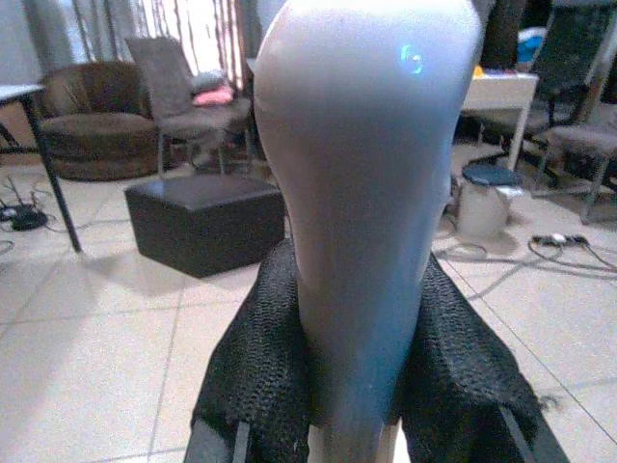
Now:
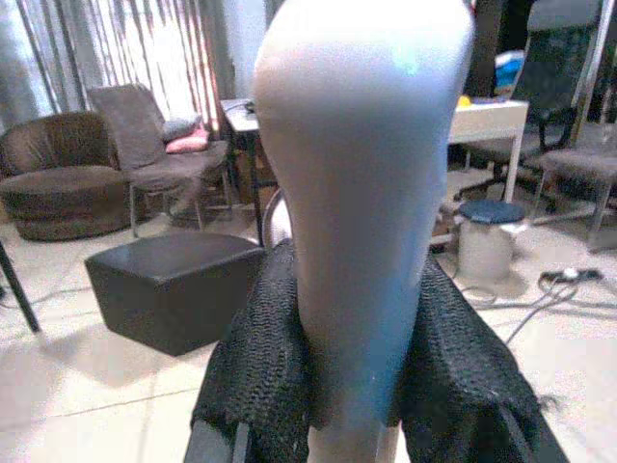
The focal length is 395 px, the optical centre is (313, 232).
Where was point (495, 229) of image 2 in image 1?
[492, 191]
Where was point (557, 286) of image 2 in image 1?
[545, 248]
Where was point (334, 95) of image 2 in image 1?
moved
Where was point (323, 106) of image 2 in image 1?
moved
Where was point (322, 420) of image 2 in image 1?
on the gripper
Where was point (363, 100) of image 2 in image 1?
moved
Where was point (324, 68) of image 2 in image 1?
moved
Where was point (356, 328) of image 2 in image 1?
on the gripper
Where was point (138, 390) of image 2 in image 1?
[168, 301]
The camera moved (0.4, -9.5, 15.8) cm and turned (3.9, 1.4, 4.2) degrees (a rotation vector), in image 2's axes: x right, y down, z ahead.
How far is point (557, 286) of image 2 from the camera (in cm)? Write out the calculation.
In image 1: (545, 248)
Lens distortion: small
Corrected for the turn = (545, 248) rotated by (-3.9, -1.4, -4.2) degrees = (535, 258)
Shift in y = 258 - 286 = -28 px
Pixels from centre = 258 - 232 = 26 px
Depth = (focal length * move down - pixels from centre * move ahead) / shift = (395 * (-9.5) - 26 * 15.8) / (-28) = (-3752.5 - 410.8) / (-28) = -4163.3 / (-28) = 148.7 cm
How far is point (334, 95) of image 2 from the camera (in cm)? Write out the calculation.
In image 1: it moved, so can't triangulate
Depth: about 5.8 cm
